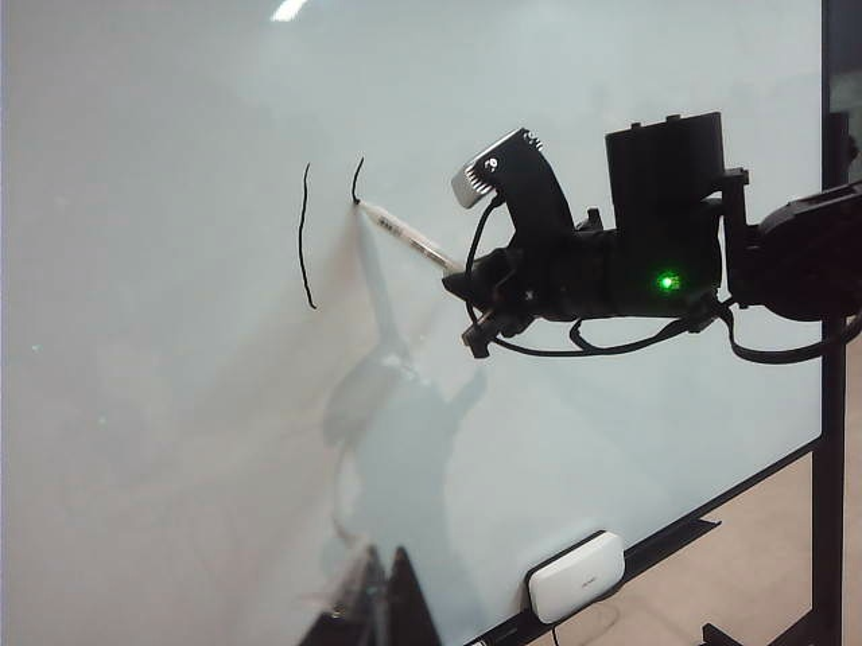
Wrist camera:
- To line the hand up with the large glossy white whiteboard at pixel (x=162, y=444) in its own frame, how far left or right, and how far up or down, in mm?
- 215 millimeters left, 238 millimeters down
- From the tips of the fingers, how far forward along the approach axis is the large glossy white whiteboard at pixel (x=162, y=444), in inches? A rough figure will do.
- 12 inches
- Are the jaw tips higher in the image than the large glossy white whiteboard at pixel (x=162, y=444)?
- no
